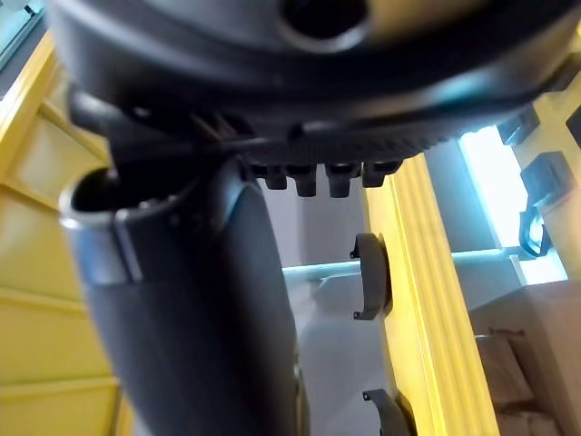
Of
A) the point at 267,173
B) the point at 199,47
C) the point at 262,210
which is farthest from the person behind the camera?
the point at 267,173

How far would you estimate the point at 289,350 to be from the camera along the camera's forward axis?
77 mm

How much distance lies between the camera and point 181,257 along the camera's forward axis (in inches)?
2.05

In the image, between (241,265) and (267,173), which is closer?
(241,265)

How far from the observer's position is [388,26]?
0.048m

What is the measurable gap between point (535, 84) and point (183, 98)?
2.90 inches

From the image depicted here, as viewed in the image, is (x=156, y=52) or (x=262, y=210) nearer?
(x=156, y=52)

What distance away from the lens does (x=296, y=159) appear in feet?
0.270

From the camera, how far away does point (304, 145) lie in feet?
0.231

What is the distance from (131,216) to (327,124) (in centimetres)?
4.3

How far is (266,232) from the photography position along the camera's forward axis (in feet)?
0.244

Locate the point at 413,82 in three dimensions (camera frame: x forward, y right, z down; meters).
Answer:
(0.053, 0.023, -0.027)

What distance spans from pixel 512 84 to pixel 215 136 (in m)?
0.063

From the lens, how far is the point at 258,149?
0.071 metres

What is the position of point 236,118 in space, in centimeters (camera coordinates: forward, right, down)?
(6.0, -1.3, -2.3)

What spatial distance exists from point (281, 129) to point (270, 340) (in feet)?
0.166

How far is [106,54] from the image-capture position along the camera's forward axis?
0.171 ft

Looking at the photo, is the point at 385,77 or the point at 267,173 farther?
the point at 267,173

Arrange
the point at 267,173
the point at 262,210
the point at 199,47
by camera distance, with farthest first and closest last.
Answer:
the point at 267,173 > the point at 262,210 > the point at 199,47

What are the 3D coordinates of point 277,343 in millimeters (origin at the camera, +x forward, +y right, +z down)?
(70, -5, 31)

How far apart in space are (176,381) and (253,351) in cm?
1.7

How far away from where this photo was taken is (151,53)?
52mm
